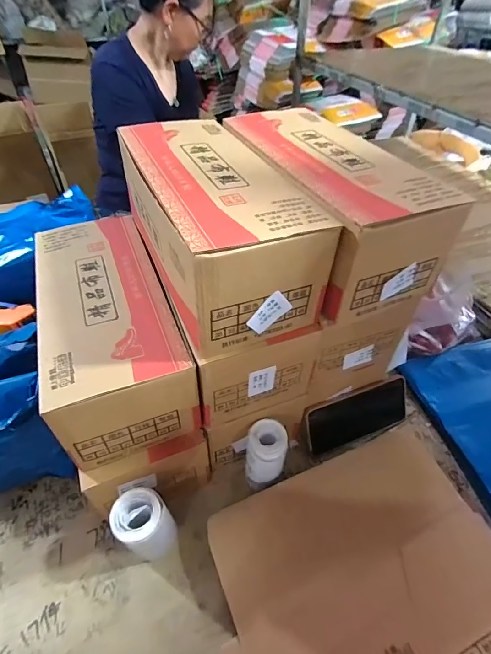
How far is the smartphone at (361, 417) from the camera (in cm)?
49.3
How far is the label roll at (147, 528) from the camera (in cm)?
37.6
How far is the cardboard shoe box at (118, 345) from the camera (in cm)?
42.4
